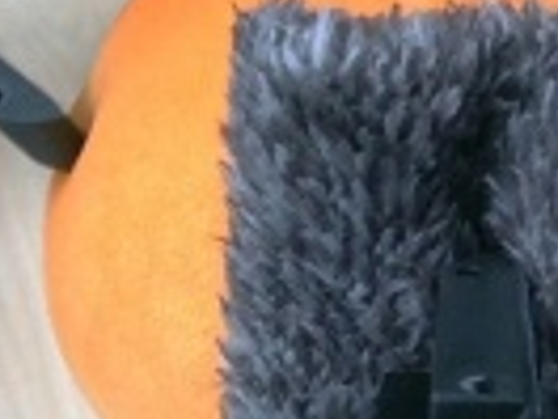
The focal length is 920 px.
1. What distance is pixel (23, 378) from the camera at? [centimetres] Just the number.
27.2
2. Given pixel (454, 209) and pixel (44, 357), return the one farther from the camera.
pixel (44, 357)
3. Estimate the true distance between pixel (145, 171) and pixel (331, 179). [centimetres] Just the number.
6.6
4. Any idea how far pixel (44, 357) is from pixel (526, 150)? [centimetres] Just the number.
21.4
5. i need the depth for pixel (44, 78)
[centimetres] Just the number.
37.0
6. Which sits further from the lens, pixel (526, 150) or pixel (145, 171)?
pixel (145, 171)
